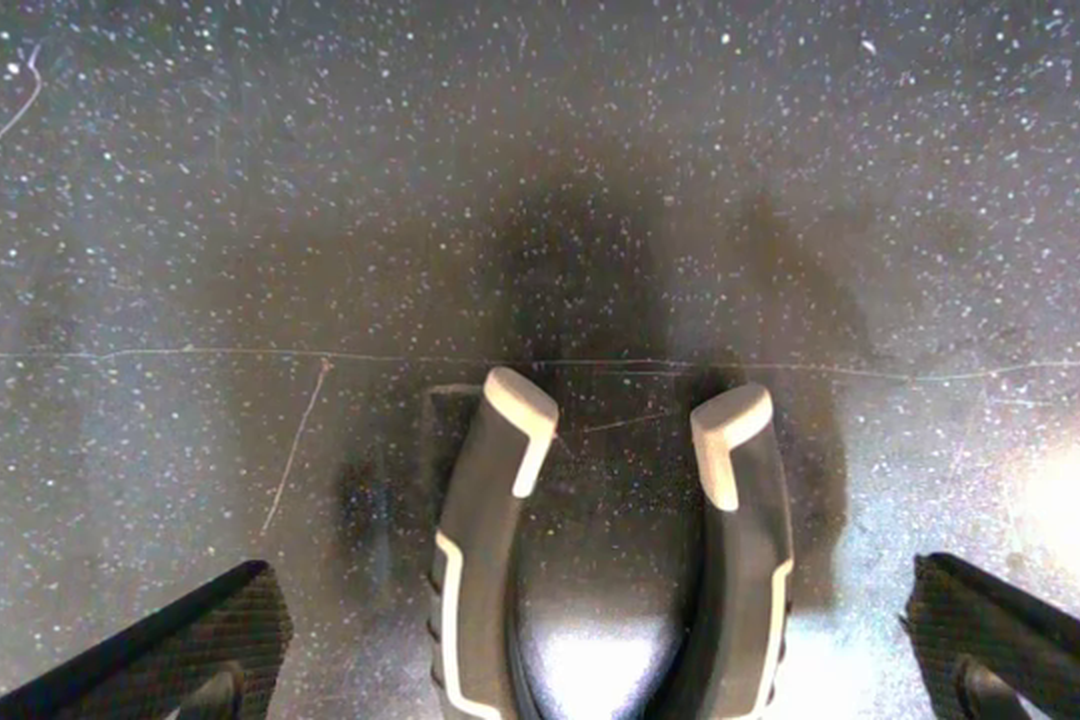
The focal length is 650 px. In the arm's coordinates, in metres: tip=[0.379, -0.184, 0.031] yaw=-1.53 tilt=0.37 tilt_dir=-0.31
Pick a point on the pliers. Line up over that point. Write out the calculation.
Pliers: pixel (719, 687)
Where the gripper would land: (577, 556)
Offset right in the picture ≈ 0.021 m
Offset up in the picture ≈ -0.016 m
Picture right, in the arm's axes = (cos(yaw), sin(yaw)) = (cos(-1.53), sin(-1.53)) = (0.041, -0.999)
Picture up, in the arm's axes = (-sin(yaw), cos(yaw)) = (0.999, 0.041)
Move = offset right · picture right + offset up · picture up = 0.021 · (0.041, -0.999) + (-0.016) · (0.999, 0.041) = (-0.015, -0.022) m
New position = tip + move = (0.379, -0.184) + (-0.015, -0.022) = (0.364, -0.206) m
Distance to move = √((-0.015)² + (-0.022)²) = 0.027 m
Lined up to begin with (within 0.02 m)? 0.027 ≥ 0.02, so no
